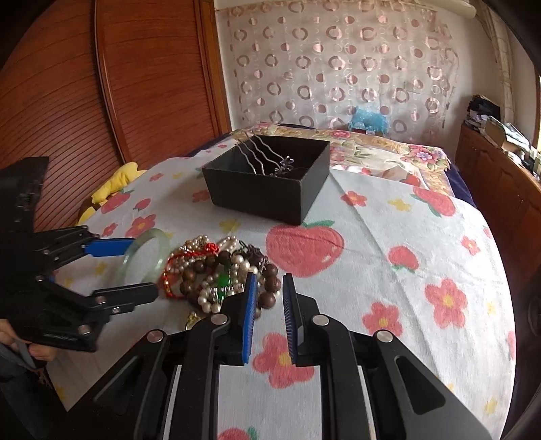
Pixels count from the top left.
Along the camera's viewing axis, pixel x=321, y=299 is 16.1cm out.
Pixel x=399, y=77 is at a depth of 122.5cm.
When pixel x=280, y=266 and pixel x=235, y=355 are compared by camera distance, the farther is pixel x=280, y=266.
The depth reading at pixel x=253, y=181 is 21.6cm.
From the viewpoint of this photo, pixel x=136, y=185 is 38.0cm away.
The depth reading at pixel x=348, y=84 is 150.8cm.
